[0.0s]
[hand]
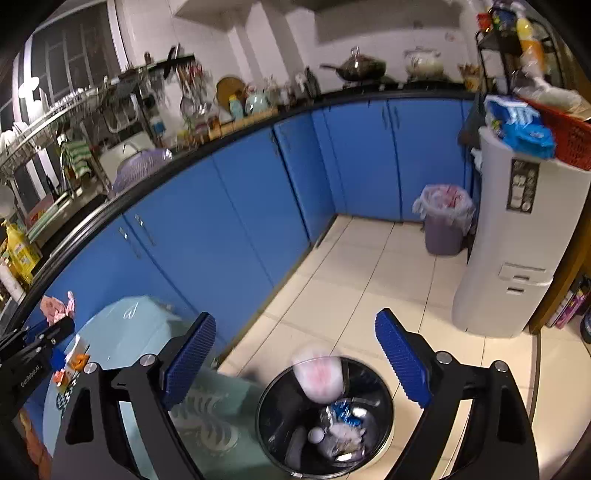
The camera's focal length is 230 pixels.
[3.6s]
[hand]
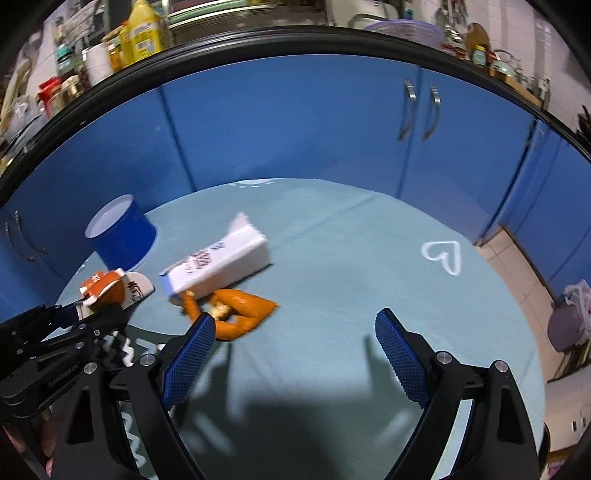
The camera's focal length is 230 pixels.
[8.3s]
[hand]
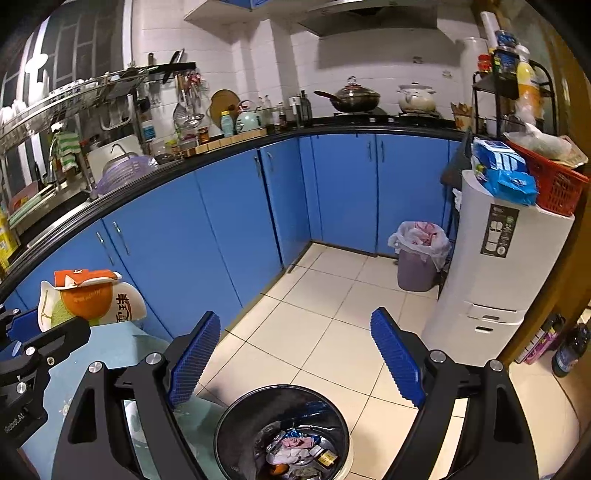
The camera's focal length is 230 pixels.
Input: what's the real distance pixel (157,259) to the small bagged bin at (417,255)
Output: about 106.4cm
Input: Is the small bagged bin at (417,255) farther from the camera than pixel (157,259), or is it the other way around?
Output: the small bagged bin at (417,255)
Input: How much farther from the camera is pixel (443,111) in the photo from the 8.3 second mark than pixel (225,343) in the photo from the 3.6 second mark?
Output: 90.6cm
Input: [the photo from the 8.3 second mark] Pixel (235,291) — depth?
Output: about 103.0cm
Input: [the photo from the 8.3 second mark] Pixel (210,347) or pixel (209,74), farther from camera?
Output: pixel (209,74)
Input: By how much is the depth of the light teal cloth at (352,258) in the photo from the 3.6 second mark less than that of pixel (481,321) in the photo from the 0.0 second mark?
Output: 40.6cm
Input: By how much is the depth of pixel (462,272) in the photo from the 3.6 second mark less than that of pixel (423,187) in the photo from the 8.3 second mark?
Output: 81.6cm
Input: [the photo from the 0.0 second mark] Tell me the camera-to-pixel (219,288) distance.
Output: about 85.6cm
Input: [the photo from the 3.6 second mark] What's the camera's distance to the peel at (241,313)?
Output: about 14.8cm
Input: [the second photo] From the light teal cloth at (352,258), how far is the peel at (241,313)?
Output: about 10.0cm
